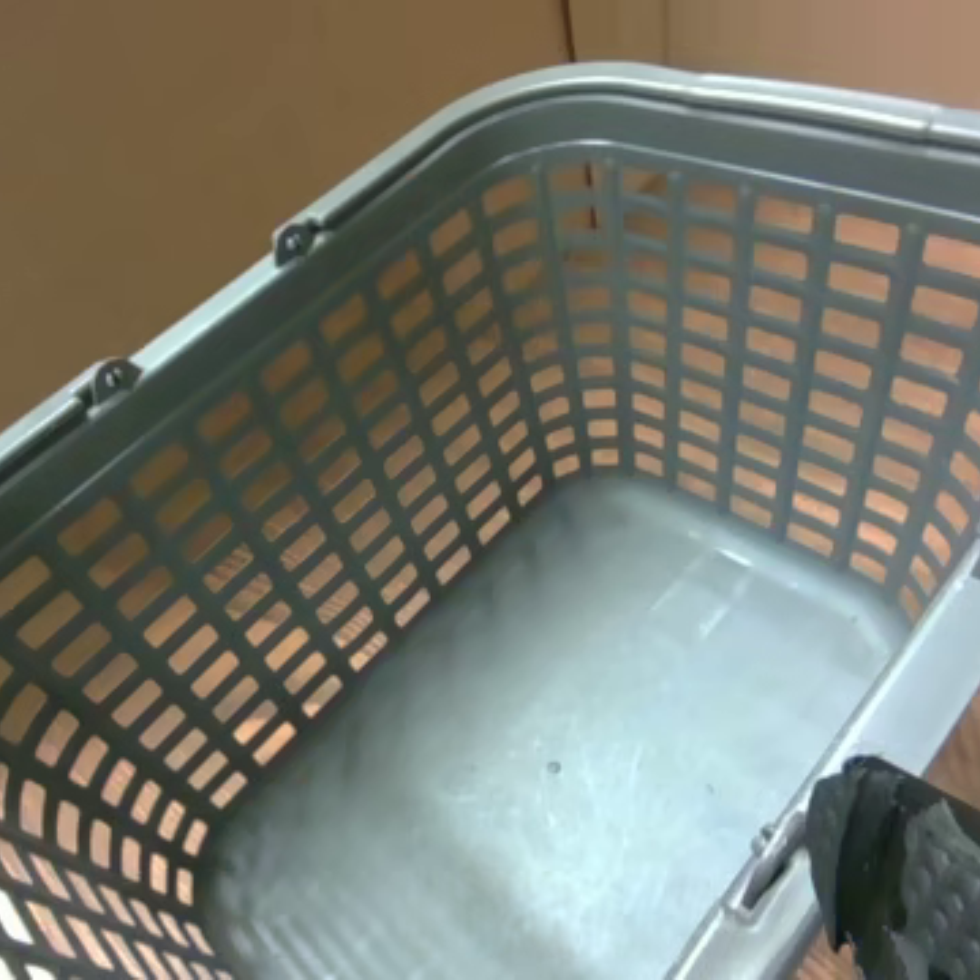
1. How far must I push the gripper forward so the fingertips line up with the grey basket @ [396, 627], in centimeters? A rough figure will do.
roughly 36 cm
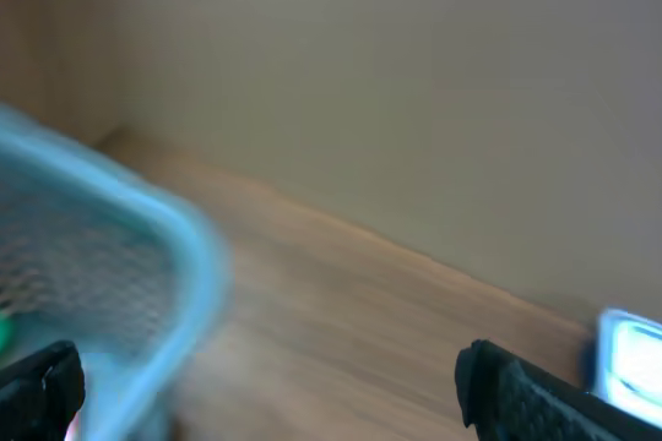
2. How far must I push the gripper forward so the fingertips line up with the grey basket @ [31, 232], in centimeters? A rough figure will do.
roughly 23 cm
